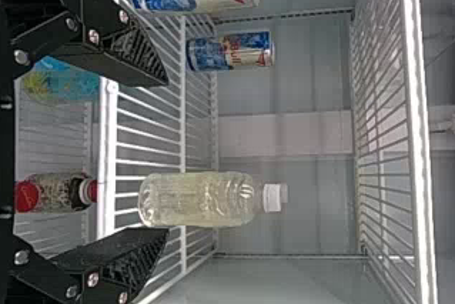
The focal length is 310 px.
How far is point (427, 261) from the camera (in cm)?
25.0
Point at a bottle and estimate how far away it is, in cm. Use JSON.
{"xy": [201, 199], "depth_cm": 32.5}
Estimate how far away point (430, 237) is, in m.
0.250
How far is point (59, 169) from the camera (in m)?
0.610
